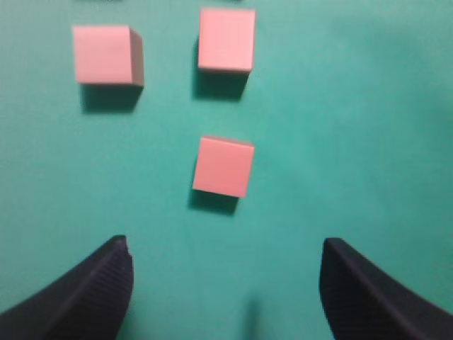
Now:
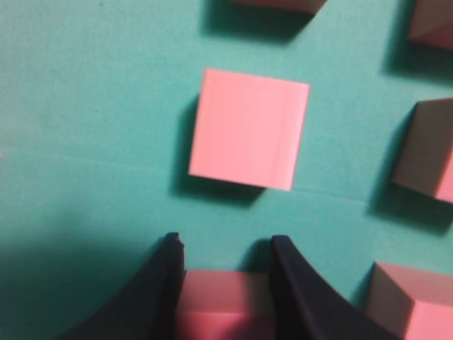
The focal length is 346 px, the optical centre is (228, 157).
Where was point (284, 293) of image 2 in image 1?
on the gripper
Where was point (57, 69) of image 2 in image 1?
out of view
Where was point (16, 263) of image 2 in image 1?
out of view
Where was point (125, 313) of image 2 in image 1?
on the gripper
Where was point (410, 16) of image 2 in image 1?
out of view
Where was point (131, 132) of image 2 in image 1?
out of view
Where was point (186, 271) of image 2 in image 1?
on the gripper
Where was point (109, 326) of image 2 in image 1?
on the gripper
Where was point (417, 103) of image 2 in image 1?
out of view
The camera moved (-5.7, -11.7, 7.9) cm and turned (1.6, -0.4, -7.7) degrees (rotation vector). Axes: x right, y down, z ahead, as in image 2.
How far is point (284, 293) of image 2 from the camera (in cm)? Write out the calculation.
Same point in image 1: it moves with the camera, so can't triangulate
Depth ~ 8.4 cm
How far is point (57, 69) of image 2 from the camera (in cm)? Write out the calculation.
Same point in image 1: out of view, so can't triangulate
Depth ~ 12.7 cm
